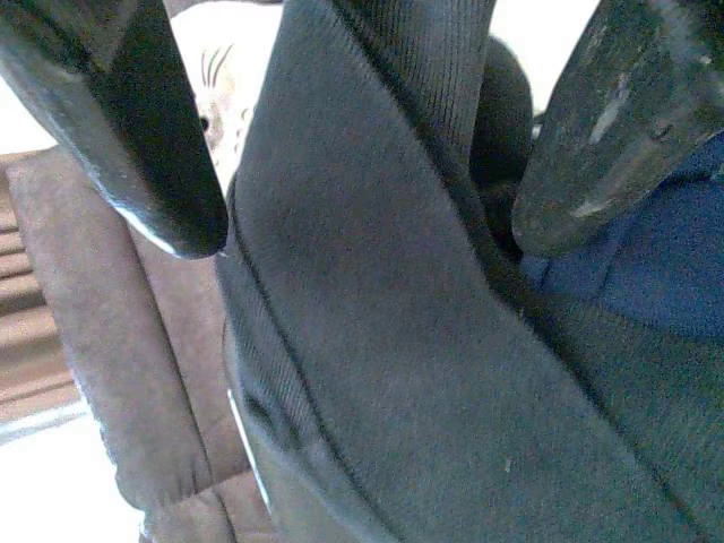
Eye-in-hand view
Pixel 699,385 or pixel 623,132: which one is nearer the camera?
pixel 623,132
I want to know how far pixel 699,385 is from pixel 623,132. No need to be exact.
around 5cm
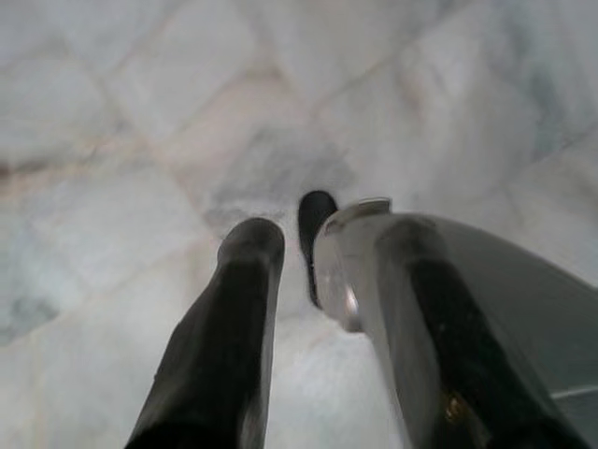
I want to know how far pixel 277,278 is from pixel 301,299. No need to be exact.
around 53cm
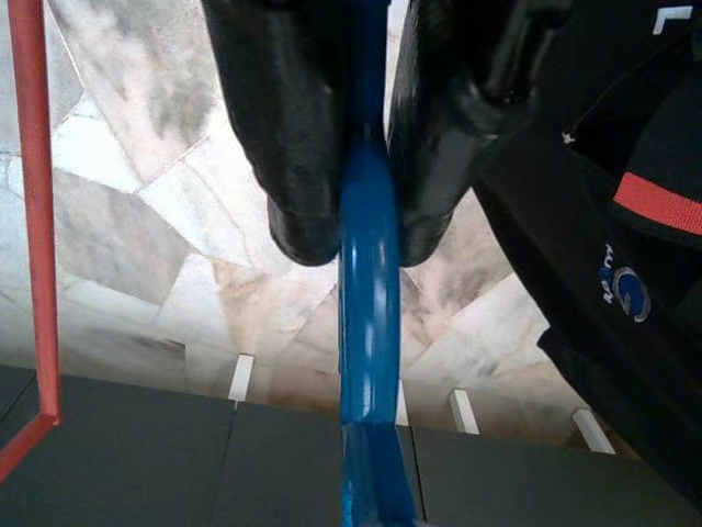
I want to know how far pixel 344,258 is from pixel 80,154. No need to be exact.
around 102cm
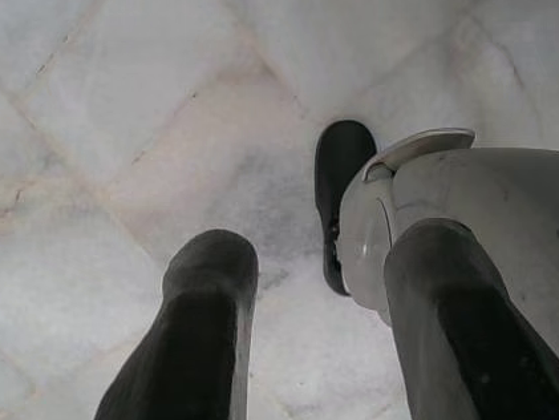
I want to know how far pixel 306,320 is from pixel 11,185. No need to be exact.
around 36cm
